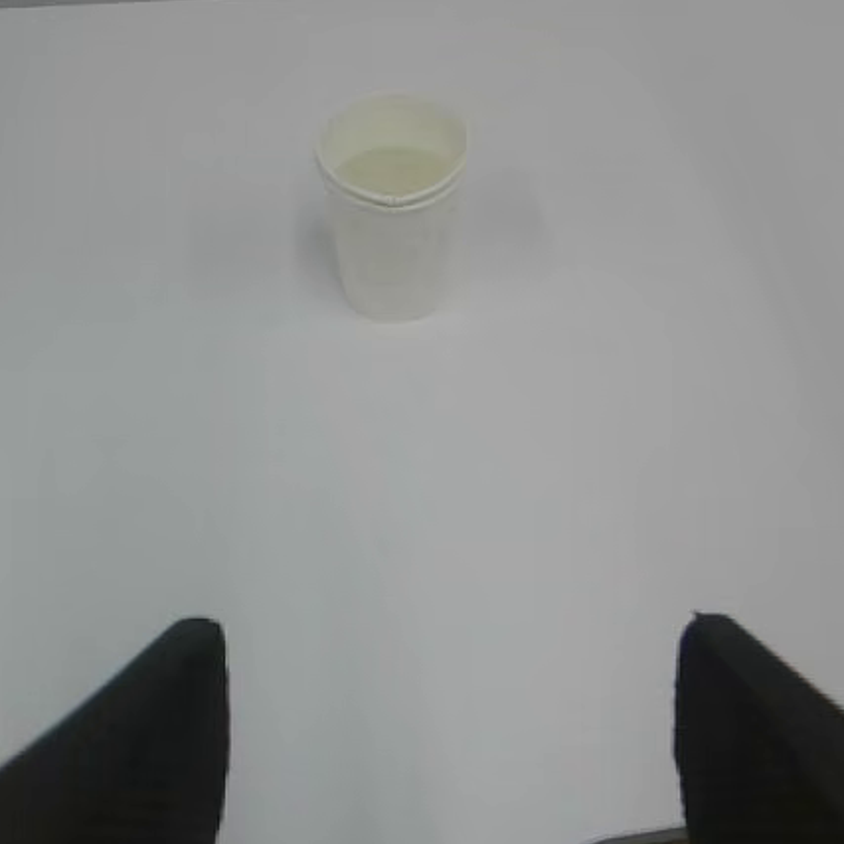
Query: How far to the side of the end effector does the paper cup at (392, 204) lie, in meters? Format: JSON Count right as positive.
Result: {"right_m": -0.022}
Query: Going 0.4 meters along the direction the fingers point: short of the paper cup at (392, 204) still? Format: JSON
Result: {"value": false}
